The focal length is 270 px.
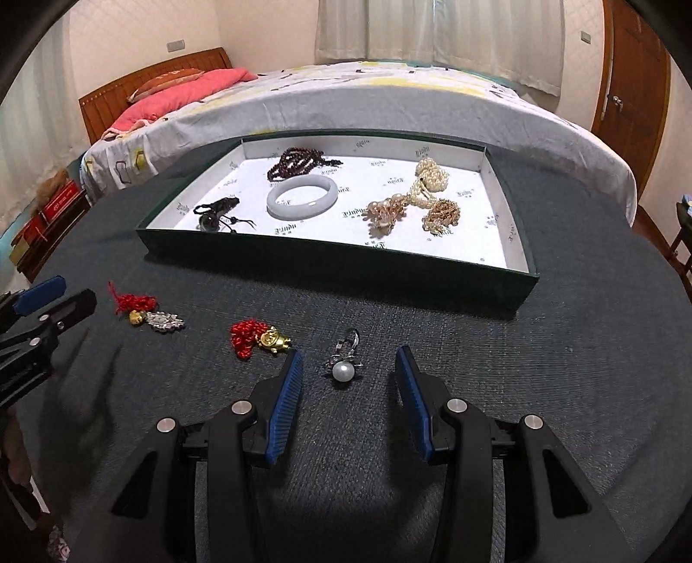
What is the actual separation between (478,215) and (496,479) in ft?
0.686

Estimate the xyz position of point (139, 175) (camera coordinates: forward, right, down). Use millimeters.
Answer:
(640, -730, -399)

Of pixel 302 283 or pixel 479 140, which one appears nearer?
pixel 302 283

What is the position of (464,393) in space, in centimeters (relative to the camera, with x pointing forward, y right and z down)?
(12.2, 6.0, 5.4)

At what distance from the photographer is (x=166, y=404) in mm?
123

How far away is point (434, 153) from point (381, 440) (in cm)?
29.5

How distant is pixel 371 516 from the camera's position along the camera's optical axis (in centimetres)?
8.7

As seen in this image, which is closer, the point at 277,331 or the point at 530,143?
the point at 277,331

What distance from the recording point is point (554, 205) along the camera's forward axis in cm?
24.4

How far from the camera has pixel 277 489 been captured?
0.096m

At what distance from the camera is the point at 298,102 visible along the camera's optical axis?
0.434m

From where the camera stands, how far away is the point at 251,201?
0.818 ft

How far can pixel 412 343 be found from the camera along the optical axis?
144 millimetres

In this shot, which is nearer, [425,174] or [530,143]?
[425,174]

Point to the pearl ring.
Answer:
(344, 367)

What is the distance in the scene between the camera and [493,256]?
18.1 cm

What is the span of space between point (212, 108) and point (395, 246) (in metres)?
0.644

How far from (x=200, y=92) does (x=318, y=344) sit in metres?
1.460
